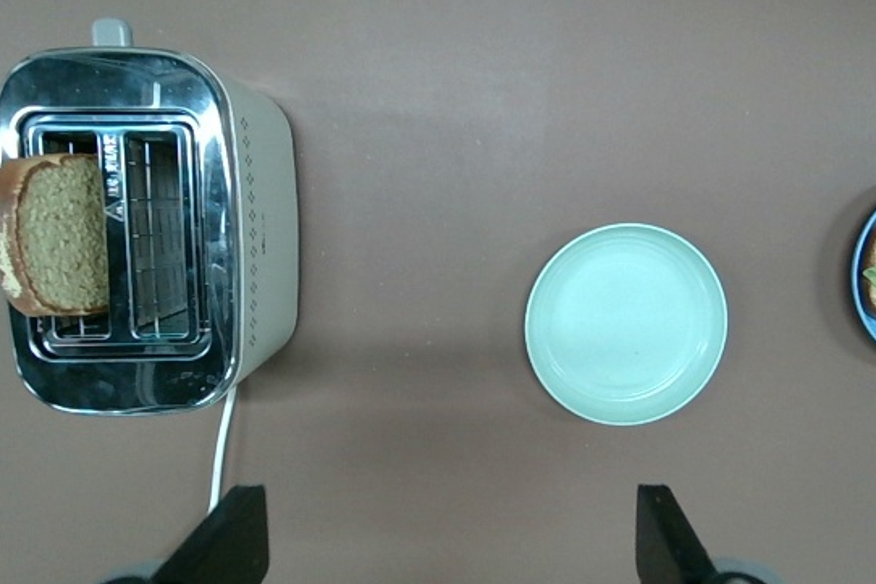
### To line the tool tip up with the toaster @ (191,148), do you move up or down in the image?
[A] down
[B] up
B

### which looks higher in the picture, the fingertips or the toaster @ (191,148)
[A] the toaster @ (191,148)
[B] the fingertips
A

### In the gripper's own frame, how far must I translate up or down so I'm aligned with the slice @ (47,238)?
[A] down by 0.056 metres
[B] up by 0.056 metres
B

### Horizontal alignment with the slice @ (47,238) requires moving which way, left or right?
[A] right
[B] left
B

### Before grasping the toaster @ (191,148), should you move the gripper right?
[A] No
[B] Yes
A

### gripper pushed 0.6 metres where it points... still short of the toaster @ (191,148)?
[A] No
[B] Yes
A

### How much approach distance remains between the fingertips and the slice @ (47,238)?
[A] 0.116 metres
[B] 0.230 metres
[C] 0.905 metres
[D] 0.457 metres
B

